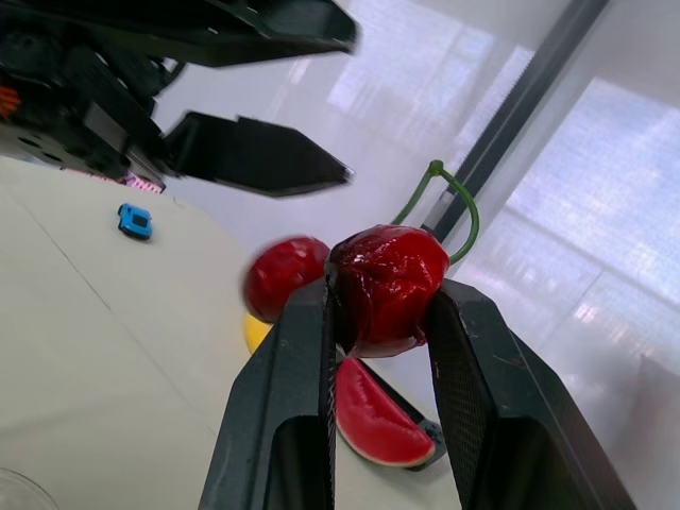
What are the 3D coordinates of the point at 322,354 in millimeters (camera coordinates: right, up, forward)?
(-3, -16, 68)

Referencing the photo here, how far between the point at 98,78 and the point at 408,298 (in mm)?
110

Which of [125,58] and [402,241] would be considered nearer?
[402,241]

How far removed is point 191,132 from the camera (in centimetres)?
16.1

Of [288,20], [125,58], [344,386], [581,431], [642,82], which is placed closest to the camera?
[581,431]

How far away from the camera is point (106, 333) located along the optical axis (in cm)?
39.0

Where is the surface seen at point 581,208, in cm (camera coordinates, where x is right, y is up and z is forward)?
(43.6, 8.2, 75.8)

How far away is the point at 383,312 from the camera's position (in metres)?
0.088

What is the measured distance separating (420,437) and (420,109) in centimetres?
68.4

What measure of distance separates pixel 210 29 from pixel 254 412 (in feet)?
0.273

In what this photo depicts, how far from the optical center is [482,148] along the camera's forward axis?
81.8cm

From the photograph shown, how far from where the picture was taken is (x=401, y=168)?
35.16 inches

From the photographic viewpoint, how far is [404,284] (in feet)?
0.292

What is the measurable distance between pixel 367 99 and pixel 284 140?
0.848m

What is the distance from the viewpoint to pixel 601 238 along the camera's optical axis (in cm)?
74.1

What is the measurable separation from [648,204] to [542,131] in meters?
0.224

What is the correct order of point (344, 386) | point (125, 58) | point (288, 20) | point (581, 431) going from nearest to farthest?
point (581, 431) < point (288, 20) < point (125, 58) < point (344, 386)

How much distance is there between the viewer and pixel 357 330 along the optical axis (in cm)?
9.0

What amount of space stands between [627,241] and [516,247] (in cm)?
18.0

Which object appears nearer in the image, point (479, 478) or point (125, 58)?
point (479, 478)

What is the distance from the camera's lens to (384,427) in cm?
43.7

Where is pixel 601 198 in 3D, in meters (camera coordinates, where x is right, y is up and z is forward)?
(0.466, 0.100, 0.747)

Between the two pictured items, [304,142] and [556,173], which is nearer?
[304,142]
